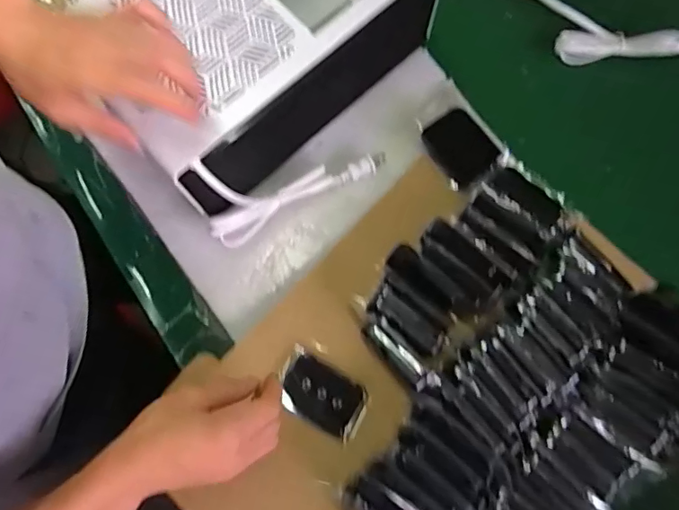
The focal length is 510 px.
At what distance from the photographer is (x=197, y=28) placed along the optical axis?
482 mm

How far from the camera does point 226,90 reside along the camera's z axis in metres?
0.465

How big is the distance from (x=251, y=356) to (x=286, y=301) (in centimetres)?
7.1

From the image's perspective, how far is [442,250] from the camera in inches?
20.33

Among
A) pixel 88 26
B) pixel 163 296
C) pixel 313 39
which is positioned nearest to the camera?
pixel 88 26

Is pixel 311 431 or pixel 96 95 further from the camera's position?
pixel 311 431

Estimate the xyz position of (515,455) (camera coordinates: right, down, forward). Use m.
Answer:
(0.161, 0.184, 0.469)

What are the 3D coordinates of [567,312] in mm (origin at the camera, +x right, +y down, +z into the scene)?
(224, 57, 504)

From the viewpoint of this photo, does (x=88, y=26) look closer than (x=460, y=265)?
Yes

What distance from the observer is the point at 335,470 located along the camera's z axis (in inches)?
19.72

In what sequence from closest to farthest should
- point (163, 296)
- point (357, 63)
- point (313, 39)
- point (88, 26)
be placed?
1. point (88, 26)
2. point (313, 39)
3. point (163, 296)
4. point (357, 63)

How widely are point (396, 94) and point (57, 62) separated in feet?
1.207

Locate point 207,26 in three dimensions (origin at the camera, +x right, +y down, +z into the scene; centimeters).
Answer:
(-12.4, -21.4, 47.9)

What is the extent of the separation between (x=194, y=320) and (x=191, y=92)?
26.5 centimetres

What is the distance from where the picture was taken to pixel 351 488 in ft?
1.489

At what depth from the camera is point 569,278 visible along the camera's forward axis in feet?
1.675

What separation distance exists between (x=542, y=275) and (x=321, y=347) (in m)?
0.237

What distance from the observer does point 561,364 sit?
1.609ft

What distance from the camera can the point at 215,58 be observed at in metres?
0.475

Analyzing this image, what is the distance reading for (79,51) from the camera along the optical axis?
37.9 cm

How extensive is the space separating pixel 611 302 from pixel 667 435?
130mm

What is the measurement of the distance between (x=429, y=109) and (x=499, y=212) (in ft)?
0.541

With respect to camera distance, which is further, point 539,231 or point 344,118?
point 344,118
